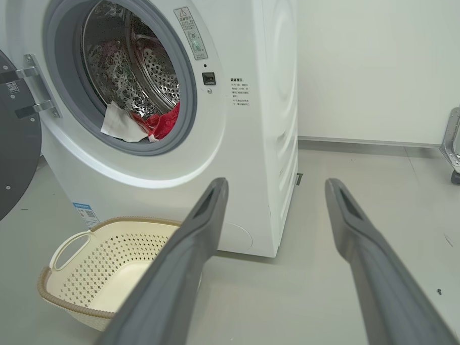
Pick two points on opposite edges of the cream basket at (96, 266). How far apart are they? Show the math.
Physical span: about 22.5 cm
Edges: (65, 310), (132, 217)
Span in the image = sqrt((132 - 65)^2 + (310 - 217)^2) = 115 px
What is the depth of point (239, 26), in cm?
35.7
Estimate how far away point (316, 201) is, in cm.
79.1
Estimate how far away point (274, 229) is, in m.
0.559
